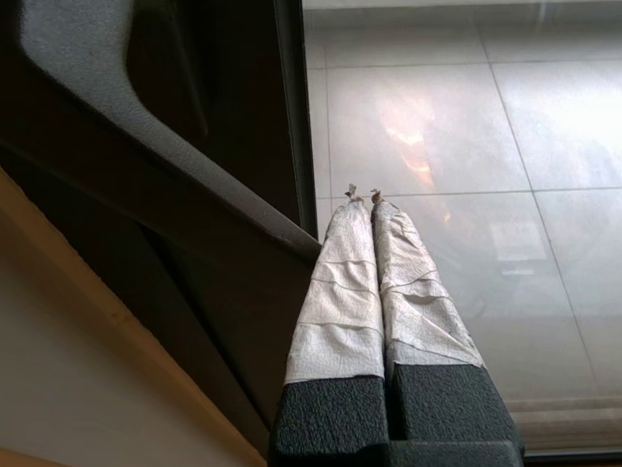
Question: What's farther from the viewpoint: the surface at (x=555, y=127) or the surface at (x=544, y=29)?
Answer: The surface at (x=544, y=29).

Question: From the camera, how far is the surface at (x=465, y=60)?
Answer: 1.69 metres.

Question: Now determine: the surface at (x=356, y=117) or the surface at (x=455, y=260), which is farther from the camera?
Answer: The surface at (x=356, y=117).

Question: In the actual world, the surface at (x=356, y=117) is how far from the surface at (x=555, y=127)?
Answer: 0.65 metres.

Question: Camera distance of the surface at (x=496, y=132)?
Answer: 1.52 metres.

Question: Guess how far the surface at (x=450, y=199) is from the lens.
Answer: 1.39 metres.

